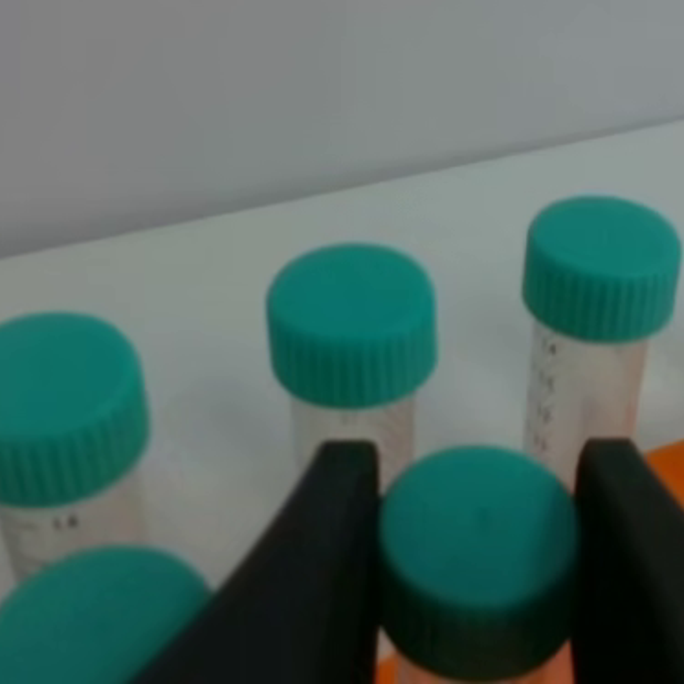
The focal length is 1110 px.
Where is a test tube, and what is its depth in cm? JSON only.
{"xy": [479, 552], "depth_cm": 10.5}
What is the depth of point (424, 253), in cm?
34.5
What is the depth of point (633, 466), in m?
0.112
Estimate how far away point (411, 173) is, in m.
0.391
